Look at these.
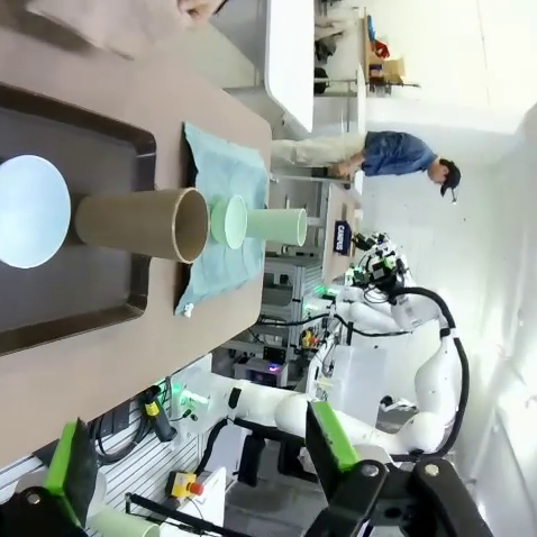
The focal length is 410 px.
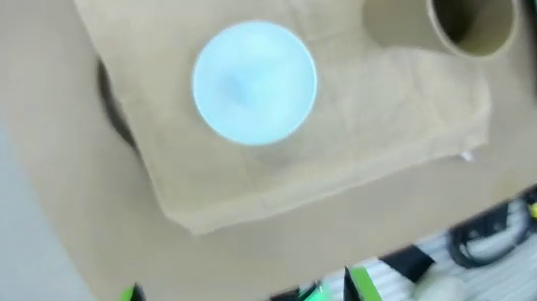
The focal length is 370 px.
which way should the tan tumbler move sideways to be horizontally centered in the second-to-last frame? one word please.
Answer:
Right
